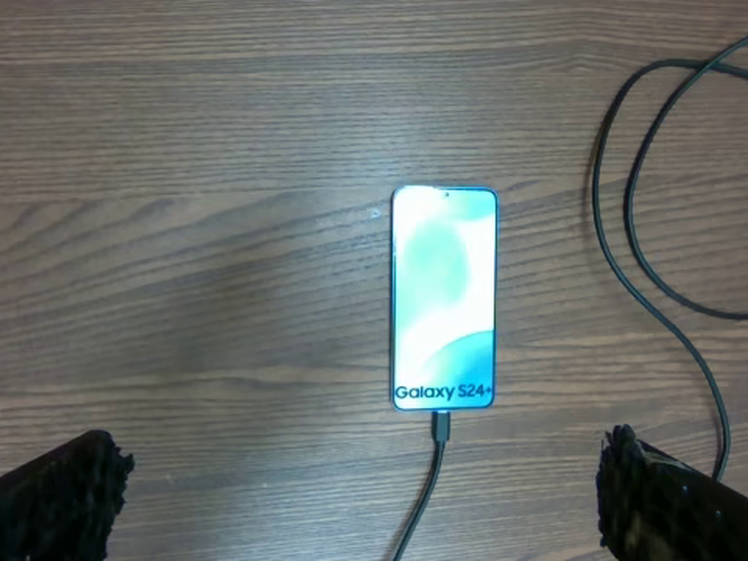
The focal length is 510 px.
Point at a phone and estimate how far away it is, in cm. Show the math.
Location: (444, 217)
Opposite edges: (444, 187), (444, 409)
Span in pixels = 409 - 187 = 222 px
Real span ≈ 15.7 cm
Distance = focal length × real span / span in pixels = 510 × 15.7 / 222 = 36.1 cm
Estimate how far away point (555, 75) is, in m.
0.37
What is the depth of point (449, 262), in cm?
35.7
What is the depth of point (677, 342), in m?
0.39
